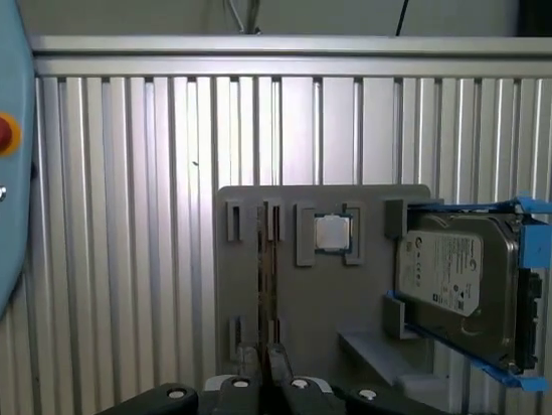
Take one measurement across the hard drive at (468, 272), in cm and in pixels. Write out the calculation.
Real size ≈ 10.2 cm
Edges: (465, 352), (472, 211)
Apparent size = √((472 - 465)² + (352 - 211)²) = 141 px
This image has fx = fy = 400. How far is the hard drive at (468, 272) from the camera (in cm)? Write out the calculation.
Distance from the camera = focal length × real size / apparent size = 400 × 10.2 / 141 = 28.9 cm
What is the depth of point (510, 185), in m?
0.394
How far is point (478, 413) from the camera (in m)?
0.414
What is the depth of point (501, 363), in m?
0.254
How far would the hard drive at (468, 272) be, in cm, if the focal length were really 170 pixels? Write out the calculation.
Distance from the camera = focal length × real size / apparent size = 170 × 10.2 / 141 = 12.3 cm
